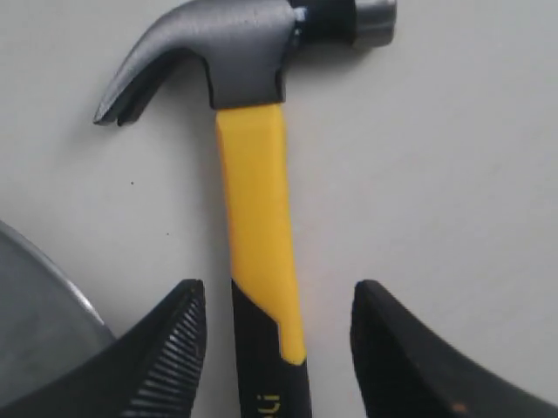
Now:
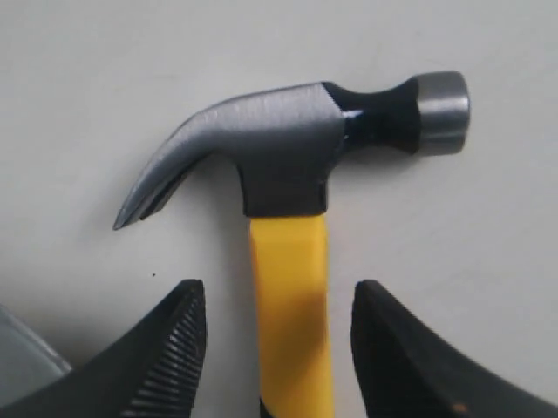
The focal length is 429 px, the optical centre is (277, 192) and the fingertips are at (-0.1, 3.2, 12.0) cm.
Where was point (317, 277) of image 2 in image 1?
[277, 160]
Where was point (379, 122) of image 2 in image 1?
[323, 19]
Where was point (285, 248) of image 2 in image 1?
[247, 135]
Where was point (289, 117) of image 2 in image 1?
[246, 14]
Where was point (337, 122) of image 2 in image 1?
[289, 16]
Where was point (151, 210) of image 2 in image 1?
[128, 114]
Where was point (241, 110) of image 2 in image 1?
[205, 10]
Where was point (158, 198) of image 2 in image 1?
[134, 100]
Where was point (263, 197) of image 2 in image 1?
[227, 87]
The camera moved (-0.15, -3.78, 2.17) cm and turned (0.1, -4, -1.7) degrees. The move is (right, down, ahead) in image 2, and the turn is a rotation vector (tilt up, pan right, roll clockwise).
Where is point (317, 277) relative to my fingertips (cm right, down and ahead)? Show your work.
In image 1: (277, 160)
Lens distortion: small
With the camera's turn undone = (277, 160) rotated by (-0.1, 4, 1.7) degrees = (308, 161)
Shift in y = 161 - 277 = -116 px
Pixels from centre = 161 - 192 = -31 px
Depth = (focal length · move down - pixels from centre · move ahead) / shift = (429 · (-3.78) - (-31) · 2.17) / (-116) = (-1621.62 - (-67.27)) / (-116) = -1554.35 / (-116) = 13.4 cm
Right of the camera = (x - centre x) · depth / focal length = (317 - 277) · 13.4 / 429 = 1.2 cm
Down from the camera = (y - centre y) · depth / focal length = (277 - 192) · 13.4 / 429 = 2.7 cm
Offset = (right, down, depth) - fingertips = (1.2, 2.7, 13.4) - (-0.1, 3.2, 12.0) = (1.3, -0.5, 1.4) cm
Between the fingers? maybe
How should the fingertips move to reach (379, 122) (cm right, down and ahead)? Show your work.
In image 1: (323, 19)
Lens distortion: small
With the camera's turn undone = (323, 19) rotated by (-0.1, 4, 1.7) degrees = (359, 20)
Shift in y = 20 - 122 = -102 px
Pixels from centre = 20 - 192 = -172 px
Depth = (focal length · move down - pixels from centre · move ahead) / shift = (429 · (-3.78) - (-172) · 2.17) / (-102) = (-1621.62 - (-373.24)) / (-102) = -1248.38 / (-102) = 12.2 cm
Right of the camera = (x - centre x) · depth / focal length = (379 - 277) · 12.2 / 429 = 2.9 cm
Down from the camera = (y - centre y) · depth / focal length = (122 - 192) · 12.2 / 429 = -2.0 cm
Offset = (right, down, depth) - fingertips = (2.9, -2.0, 12.2) - (-0.1, 3.2, 12.0) = (3.0, -5.2, 0.2) cm
Between the fingers? no
